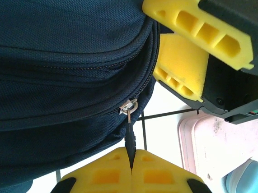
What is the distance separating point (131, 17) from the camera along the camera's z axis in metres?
0.09

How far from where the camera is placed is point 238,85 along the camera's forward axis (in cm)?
12.2

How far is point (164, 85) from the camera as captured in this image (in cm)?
15.1

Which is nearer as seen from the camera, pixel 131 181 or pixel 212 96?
pixel 131 181

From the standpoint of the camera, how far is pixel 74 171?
0.228ft

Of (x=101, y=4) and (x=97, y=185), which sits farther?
(x=101, y=4)

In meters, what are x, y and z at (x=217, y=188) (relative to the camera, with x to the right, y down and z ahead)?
(0.139, 0.145, 0.279)

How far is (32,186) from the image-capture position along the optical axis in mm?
154

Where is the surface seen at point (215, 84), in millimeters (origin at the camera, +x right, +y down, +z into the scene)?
(63, -9, 128)

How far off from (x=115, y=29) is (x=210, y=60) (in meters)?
0.08

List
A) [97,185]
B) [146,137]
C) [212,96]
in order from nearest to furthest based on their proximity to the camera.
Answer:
1. [97,185]
2. [212,96]
3. [146,137]

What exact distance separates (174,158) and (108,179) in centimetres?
18.3

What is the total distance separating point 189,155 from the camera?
0.23 meters

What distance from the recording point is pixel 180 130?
23.9cm

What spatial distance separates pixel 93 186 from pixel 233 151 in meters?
0.26

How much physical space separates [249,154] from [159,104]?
0.18 meters

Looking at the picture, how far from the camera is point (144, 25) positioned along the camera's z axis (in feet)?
0.33
